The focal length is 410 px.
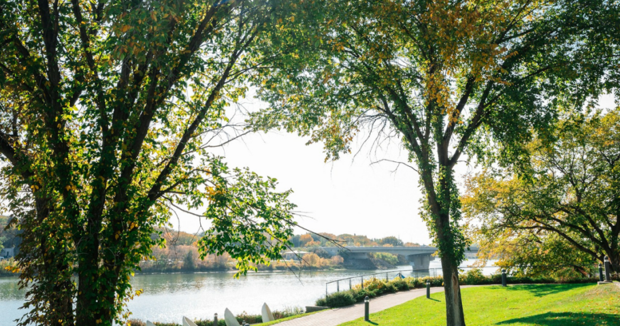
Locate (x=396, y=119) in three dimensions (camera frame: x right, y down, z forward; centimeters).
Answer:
(273, -137, 1276)

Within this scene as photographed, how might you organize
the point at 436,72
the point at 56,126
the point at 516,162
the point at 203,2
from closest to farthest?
the point at 56,126
the point at 203,2
the point at 436,72
the point at 516,162

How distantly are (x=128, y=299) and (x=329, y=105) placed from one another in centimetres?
680

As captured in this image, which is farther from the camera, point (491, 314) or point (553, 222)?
point (553, 222)

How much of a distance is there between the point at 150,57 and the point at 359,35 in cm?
714

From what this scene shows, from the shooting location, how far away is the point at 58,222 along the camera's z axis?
609 cm

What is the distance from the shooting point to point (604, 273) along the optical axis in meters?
22.8

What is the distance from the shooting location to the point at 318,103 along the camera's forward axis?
1081 centimetres

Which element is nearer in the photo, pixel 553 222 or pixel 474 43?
pixel 474 43

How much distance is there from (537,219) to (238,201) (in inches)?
857

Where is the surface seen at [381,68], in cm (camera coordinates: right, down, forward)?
(200, -264, 1133)

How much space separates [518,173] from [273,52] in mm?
10242

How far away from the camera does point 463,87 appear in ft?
44.3

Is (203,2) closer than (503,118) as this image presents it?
Yes

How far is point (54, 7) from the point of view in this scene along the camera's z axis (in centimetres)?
680

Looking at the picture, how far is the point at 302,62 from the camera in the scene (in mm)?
8654

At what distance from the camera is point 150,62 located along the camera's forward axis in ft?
21.4

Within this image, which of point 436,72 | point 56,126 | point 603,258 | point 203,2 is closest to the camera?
point 56,126

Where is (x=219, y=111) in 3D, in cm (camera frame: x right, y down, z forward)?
(-202, -116, 916)

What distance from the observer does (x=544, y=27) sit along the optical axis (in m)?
11.7

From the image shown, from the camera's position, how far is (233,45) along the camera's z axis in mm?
9081

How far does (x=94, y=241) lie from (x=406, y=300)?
18.1 meters

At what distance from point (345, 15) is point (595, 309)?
10060 mm
